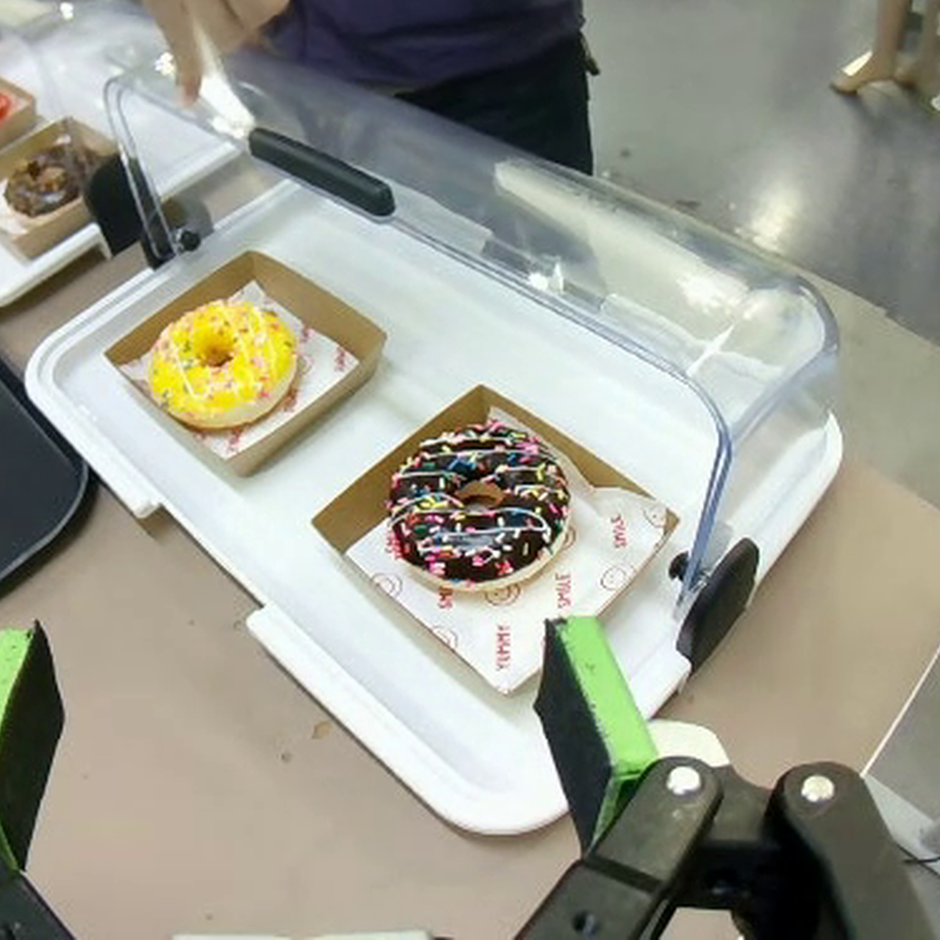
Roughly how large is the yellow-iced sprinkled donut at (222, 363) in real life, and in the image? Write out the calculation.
Actual size: about 9.2 cm
Opposite edges: (149, 365), (295, 365)
Apparent size = 295 - 149 = 146 px
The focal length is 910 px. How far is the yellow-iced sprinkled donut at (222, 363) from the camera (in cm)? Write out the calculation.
Depth = focal length * actual size / apparent size = 910 * 9.2 / 146 = 57.3 cm
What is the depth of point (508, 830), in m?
0.345
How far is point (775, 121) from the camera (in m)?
2.162
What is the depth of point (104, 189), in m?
0.677
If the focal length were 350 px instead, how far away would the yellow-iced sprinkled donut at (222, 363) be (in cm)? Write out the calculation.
Depth = focal length * actual size / apparent size = 350 * 9.2 / 146 = 22.1 cm
